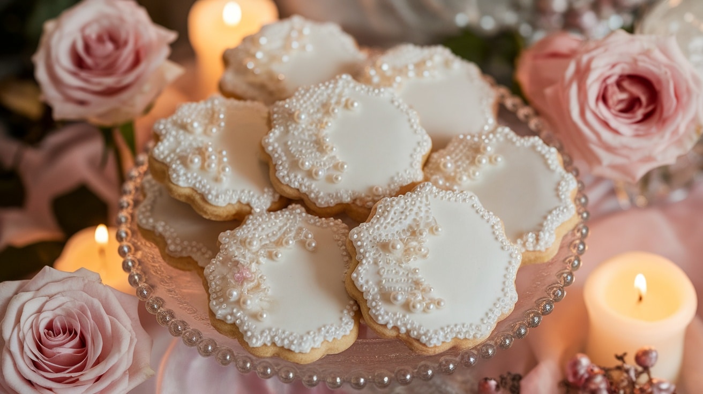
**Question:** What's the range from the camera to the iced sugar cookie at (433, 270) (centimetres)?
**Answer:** 42.9 centimetres.

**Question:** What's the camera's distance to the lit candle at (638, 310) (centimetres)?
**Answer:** 48.8 centimetres.

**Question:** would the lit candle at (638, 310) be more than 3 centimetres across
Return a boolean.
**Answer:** True

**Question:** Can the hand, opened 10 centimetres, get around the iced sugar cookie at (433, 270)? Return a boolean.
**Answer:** True

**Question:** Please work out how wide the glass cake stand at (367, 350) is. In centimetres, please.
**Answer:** 18.9 centimetres.

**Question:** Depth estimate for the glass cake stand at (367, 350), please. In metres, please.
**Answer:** 0.438 metres.

